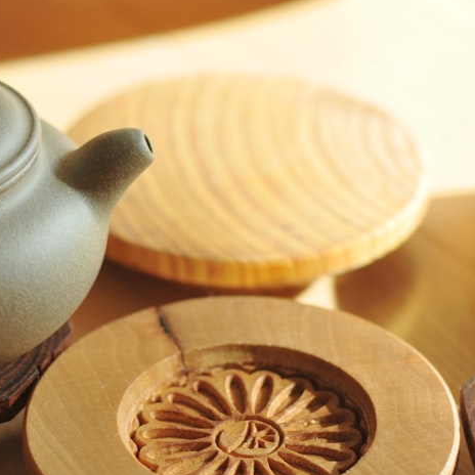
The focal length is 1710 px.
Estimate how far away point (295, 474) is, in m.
0.42
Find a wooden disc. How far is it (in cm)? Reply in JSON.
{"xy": [240, 435], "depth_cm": 43.2}
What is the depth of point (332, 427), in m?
0.43
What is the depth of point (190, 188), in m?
0.53
